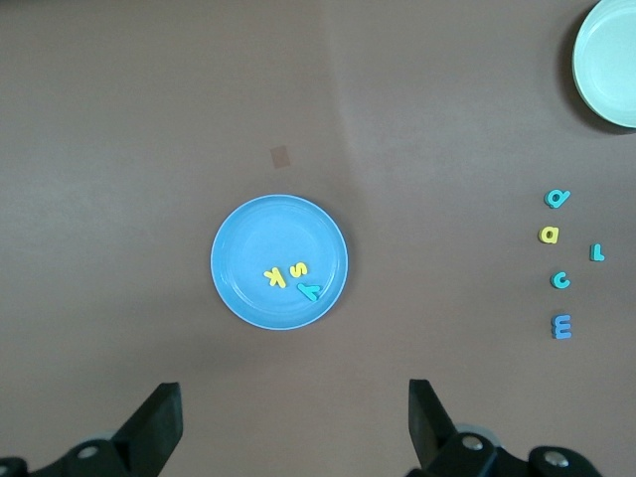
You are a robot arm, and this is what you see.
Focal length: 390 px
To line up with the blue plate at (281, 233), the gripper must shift left.
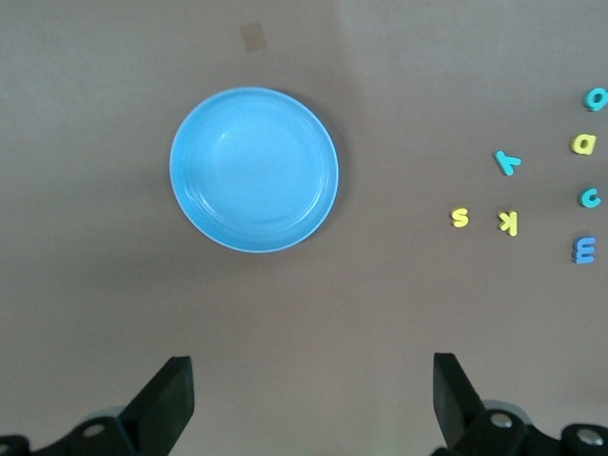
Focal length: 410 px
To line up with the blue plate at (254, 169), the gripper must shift left.
